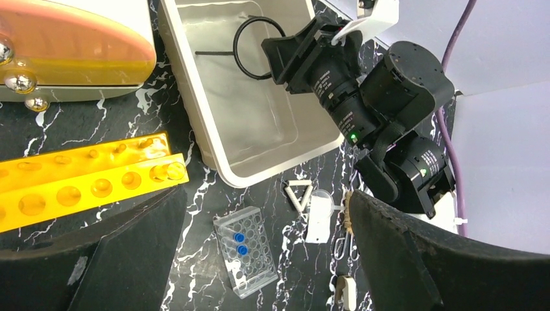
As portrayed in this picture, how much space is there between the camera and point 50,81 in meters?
0.28

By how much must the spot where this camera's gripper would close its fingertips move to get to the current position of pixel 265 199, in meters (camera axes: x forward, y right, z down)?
(0.377, -0.006, 0.059)

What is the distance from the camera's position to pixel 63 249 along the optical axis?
6.5cm

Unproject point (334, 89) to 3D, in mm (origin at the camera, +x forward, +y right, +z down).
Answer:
(308, 71, -76)

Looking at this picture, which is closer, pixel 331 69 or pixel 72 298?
pixel 72 298

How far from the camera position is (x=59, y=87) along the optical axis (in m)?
0.29

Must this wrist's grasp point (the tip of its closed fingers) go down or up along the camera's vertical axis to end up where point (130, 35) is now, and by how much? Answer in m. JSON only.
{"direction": "up", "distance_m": 0.115}

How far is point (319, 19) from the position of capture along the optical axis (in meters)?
0.31

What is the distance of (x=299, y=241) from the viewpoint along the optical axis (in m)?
0.56

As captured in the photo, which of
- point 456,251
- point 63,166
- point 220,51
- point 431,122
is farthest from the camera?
point 431,122

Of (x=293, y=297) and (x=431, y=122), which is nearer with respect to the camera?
(x=293, y=297)

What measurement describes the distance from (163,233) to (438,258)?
101 mm

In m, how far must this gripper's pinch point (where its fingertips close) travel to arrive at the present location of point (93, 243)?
0.09

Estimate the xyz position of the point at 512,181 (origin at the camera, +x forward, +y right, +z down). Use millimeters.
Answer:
(727, 638, 62)

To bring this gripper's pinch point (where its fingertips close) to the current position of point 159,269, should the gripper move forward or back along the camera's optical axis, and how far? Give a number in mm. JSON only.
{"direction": "back", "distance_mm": 35}

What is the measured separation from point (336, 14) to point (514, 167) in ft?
2.02

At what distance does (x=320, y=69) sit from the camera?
31.7cm

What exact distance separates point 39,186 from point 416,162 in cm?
38.9

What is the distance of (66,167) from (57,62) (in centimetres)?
17.2

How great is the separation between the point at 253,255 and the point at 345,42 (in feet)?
1.21

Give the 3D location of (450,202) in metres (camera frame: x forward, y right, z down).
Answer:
(0.299, 0.194, 0.048)

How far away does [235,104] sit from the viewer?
49.8 centimetres

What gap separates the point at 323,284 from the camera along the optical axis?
58.8 centimetres

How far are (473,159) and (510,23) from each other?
382 millimetres

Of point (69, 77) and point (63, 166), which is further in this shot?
point (63, 166)

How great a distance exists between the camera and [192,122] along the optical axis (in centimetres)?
43.8

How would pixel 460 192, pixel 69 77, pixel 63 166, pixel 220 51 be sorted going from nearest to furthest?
pixel 69 77 → pixel 460 192 → pixel 63 166 → pixel 220 51
